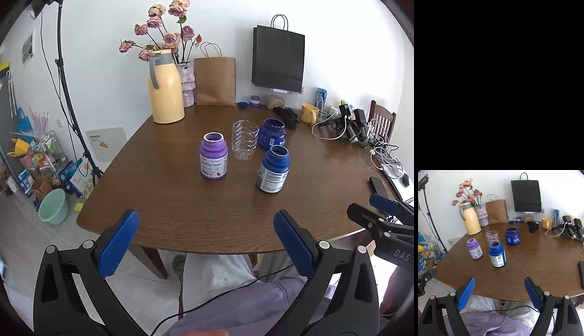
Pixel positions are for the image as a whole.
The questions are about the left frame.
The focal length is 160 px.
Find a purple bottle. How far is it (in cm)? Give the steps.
Position in the image: (213, 156)
Endpoints: (213, 132), (213, 180)
Span in the image = 180 - 132 = 48 px
Actual span ≈ 11.1 cm
Depth = focal length × actual span / span in the image = 160 × 11.1 / 48 = 37.0 cm
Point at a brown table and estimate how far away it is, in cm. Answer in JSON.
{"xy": [181, 207], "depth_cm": 32.1}
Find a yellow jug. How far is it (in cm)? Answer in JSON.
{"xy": [165, 88], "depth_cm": 55.2}
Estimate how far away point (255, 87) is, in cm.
78.8
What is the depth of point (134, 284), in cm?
71.6
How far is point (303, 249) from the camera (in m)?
0.062
